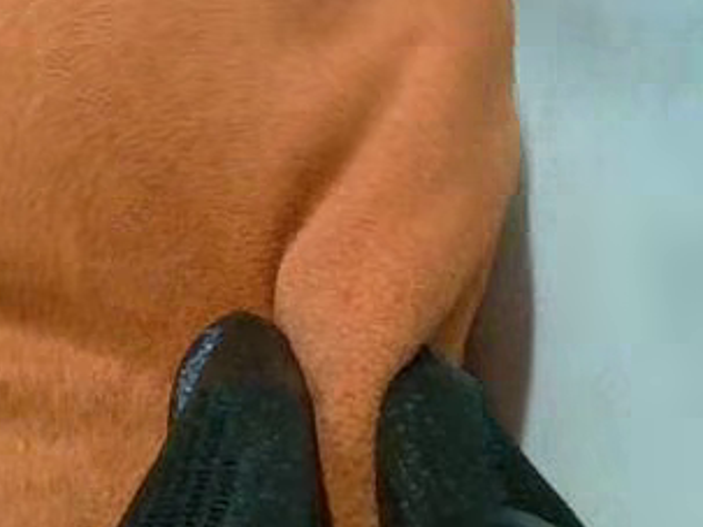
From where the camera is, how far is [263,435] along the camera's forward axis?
74mm

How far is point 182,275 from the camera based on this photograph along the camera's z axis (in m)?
0.106

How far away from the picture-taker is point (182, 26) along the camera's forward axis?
0.373 feet

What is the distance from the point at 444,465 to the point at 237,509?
0.053ft

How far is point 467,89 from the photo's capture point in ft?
0.395

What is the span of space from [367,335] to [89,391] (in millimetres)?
33

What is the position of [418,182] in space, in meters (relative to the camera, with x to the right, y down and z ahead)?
(0.007, -0.009, 0.107)

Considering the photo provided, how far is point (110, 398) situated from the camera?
0.101 m

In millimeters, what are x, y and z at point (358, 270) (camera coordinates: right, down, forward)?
(1, 1, 97)

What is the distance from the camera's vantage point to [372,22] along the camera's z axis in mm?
122

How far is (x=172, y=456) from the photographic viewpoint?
72 mm

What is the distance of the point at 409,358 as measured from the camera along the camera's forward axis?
0.297 ft

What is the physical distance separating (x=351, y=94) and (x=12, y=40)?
4.1cm

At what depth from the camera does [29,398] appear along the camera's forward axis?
100mm

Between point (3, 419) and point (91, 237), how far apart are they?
23 millimetres

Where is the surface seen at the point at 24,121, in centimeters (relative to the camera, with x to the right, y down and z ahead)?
(-3.9, -1.7, 10.8)
